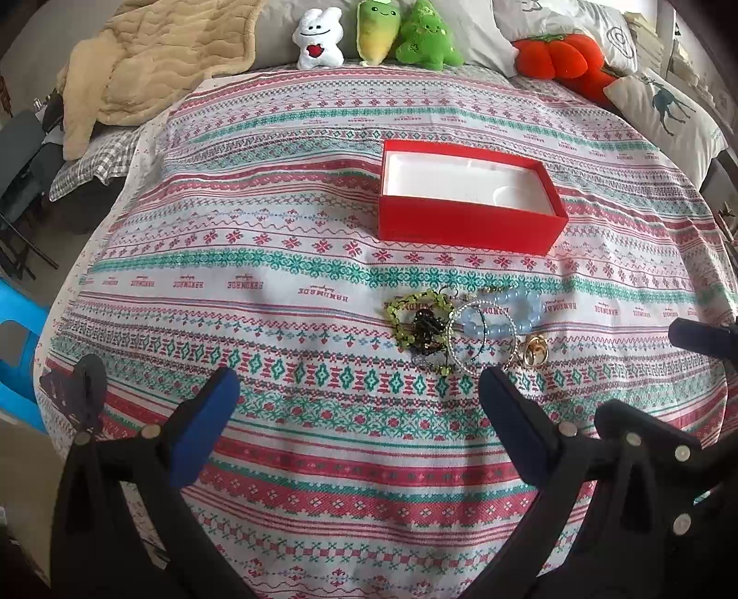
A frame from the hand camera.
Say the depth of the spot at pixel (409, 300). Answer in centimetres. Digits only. 22.9
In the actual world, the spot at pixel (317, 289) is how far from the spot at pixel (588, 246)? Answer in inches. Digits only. 11.8
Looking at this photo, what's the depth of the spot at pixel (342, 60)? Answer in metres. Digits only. 0.503
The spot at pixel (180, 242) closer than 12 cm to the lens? nope
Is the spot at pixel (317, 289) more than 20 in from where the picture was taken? nope
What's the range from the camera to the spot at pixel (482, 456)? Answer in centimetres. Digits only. 15.0
